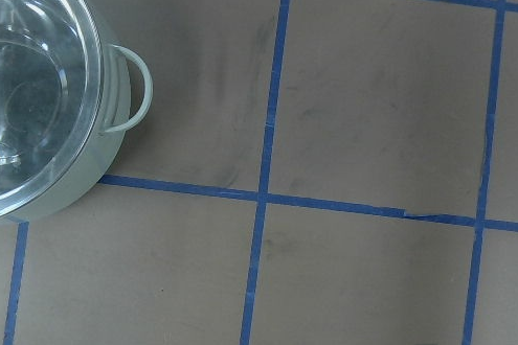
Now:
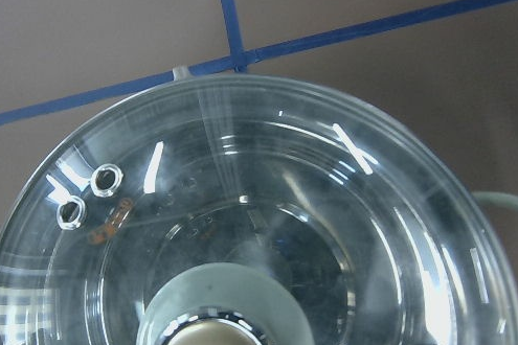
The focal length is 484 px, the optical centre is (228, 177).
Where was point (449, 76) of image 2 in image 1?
[190, 9]
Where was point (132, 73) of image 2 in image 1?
out of view
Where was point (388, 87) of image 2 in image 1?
[151, 2]
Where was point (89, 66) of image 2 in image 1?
out of view
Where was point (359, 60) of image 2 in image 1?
out of view
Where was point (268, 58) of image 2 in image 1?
out of view
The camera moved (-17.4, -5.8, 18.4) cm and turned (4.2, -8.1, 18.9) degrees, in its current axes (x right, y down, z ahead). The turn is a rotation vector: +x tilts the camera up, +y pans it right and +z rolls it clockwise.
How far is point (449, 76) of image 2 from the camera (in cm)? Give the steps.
In image 1: (190, 9)
Lens distortion: small
Without the rotation = (190, 9) rotated by (-4.2, 8.1, -18.9) degrees = (212, 58)
Disparity in x = 212 − 449 = -237 px
Pixels from centre = 212 − 228 = -16 px
Depth = (focal length × move right − pixels from centre × move ahead) ÷ disparity = (484 × (-17.4) − (-16) × 18.4) ÷ (-237) = (-8421.6 − (-294.4)) ÷ (-237) = -8127.2 ÷ (-237) = 34.3 cm
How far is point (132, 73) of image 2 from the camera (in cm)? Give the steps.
In image 1: out of view, so can't triangulate
Depth by eye ≈ 37.2 cm
